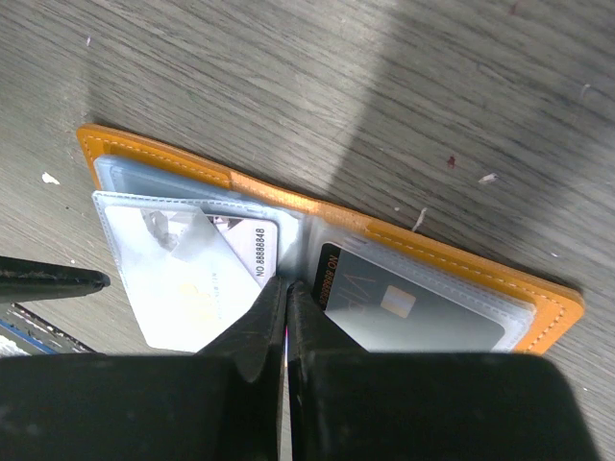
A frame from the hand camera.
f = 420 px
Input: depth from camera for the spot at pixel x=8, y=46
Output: 130mm
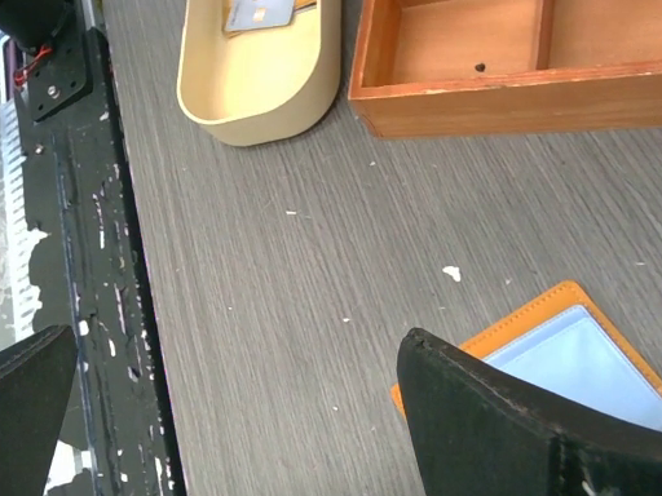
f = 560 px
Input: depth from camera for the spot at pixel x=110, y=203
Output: 416mm
